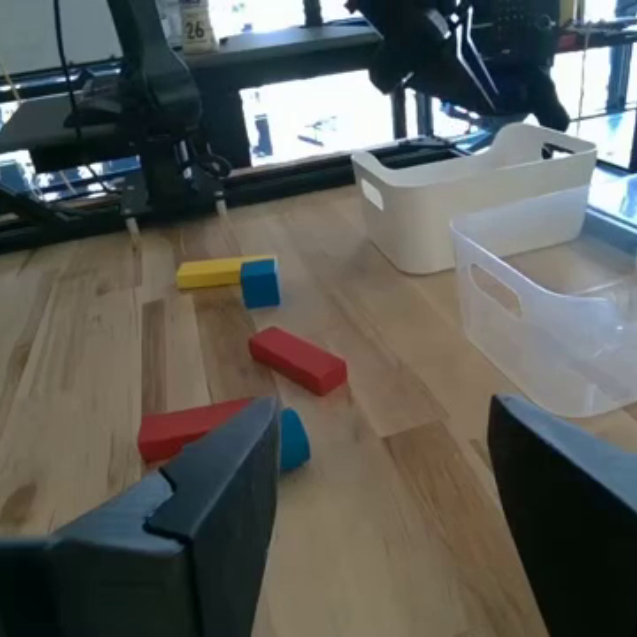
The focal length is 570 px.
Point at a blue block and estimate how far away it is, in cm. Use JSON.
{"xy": [257, 271], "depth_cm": 47.4}
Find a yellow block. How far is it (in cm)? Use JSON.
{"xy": [209, 273], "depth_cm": 51.6}
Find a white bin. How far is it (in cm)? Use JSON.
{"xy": [414, 197], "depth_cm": 45.6}
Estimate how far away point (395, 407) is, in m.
0.35
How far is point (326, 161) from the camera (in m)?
0.78
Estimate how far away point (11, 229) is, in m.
0.69
